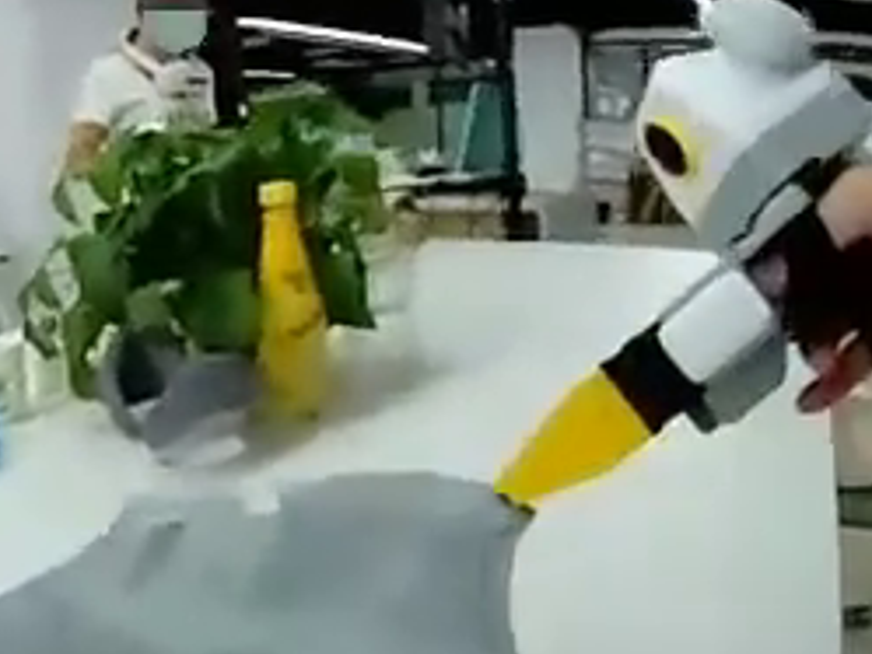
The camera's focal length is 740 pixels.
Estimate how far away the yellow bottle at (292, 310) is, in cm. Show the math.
True span: about 19.8 cm
Endpoints: (290, 414), (295, 186)
Span in the image = sqrt((295 - 290)^2 + (414 - 186)^2) = 228 px
Depth = focal length * true span / span in the image = 740 * 19.8 / 228 = 64.3 cm
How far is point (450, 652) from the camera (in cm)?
34.1
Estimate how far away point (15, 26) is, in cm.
269.1
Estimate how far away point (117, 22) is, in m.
3.02
